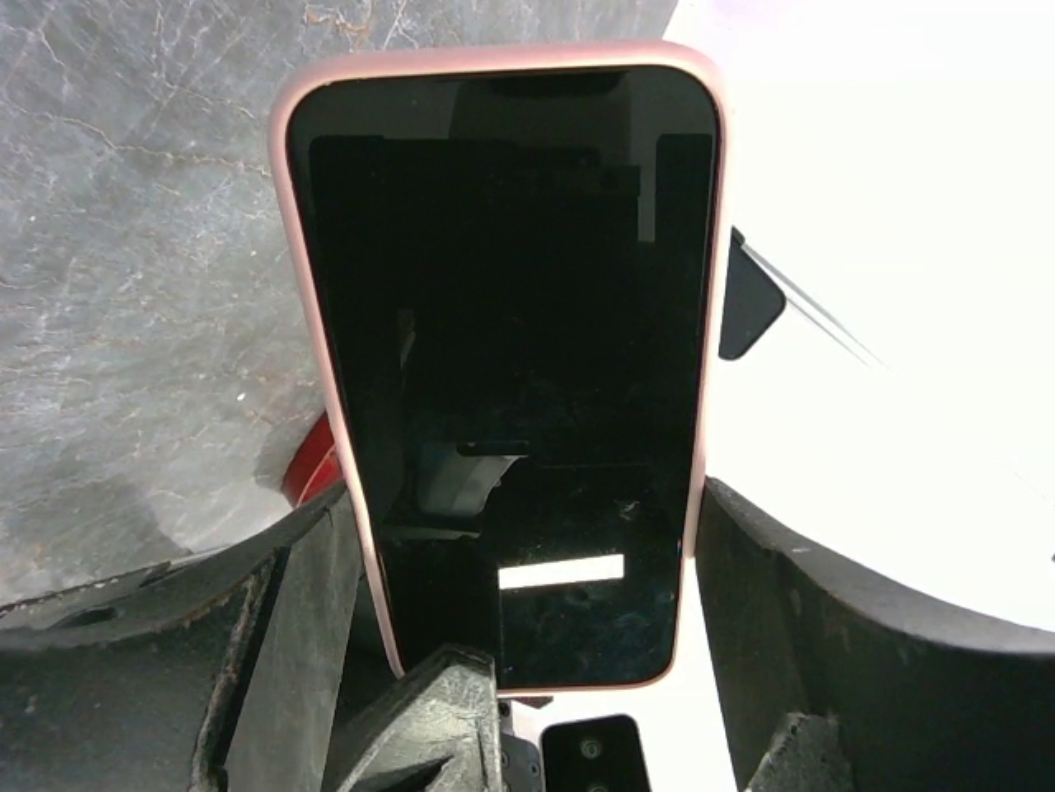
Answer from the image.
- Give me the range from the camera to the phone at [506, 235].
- 10.8 cm
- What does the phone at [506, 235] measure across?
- 7.3 cm
